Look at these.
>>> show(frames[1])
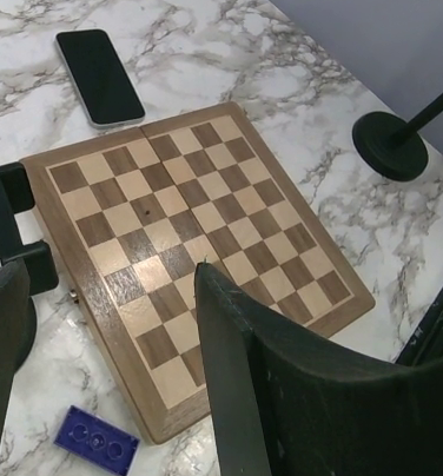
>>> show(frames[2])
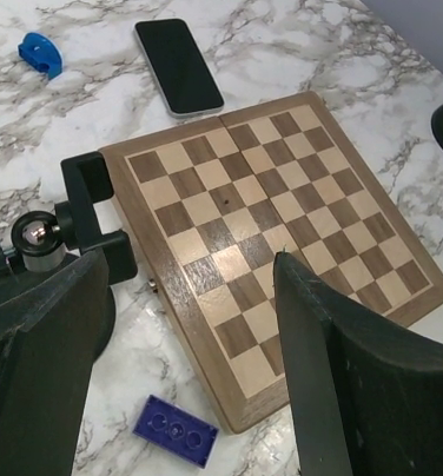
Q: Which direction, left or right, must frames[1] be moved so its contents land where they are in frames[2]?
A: Right
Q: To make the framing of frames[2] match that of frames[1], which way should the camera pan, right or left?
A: Right
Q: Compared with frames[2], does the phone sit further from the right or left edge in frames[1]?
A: Right
